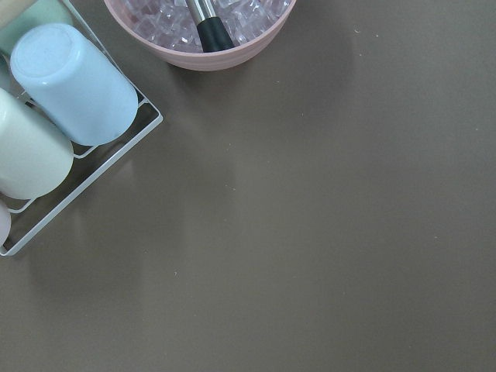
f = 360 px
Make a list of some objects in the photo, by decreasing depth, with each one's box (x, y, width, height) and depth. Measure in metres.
- white wire rack: [0, 0, 164, 257], 0.392 m
- pink bowl: [104, 0, 193, 71], 0.343 m
- light blue cup: [10, 23, 128, 123], 0.259 m

